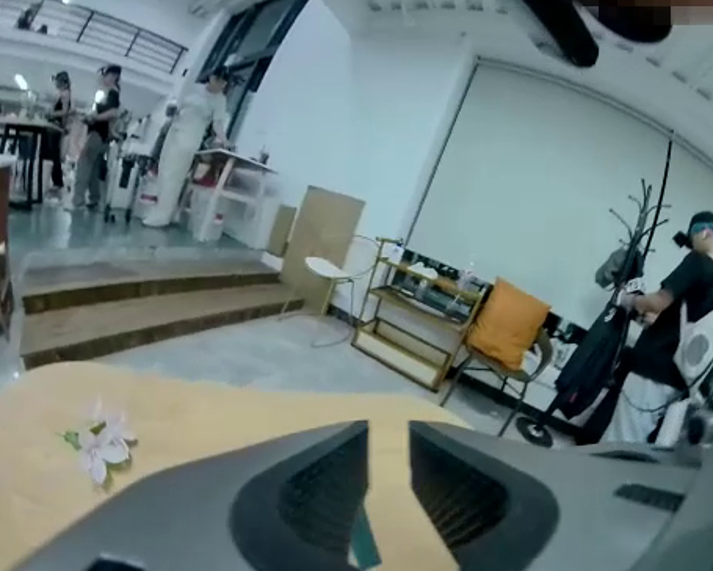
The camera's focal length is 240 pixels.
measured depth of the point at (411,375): 4.6ft
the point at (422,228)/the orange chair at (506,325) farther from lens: The point at (422,228)
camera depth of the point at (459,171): 5.4ft
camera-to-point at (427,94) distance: 5.1ft
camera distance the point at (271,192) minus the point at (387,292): 2.4ft
